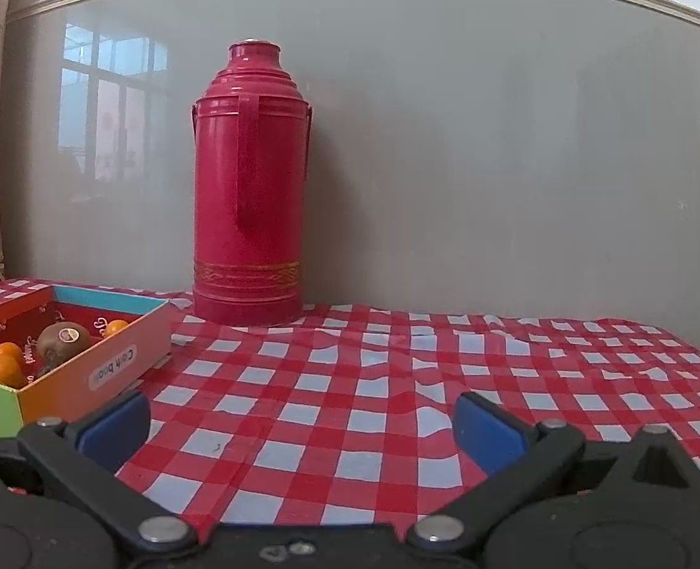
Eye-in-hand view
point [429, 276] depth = 27.1 in
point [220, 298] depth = 22.1 in
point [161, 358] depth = 17.6 in
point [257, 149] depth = 19.8 in
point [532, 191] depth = 25.6 in
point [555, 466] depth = 2.9 in
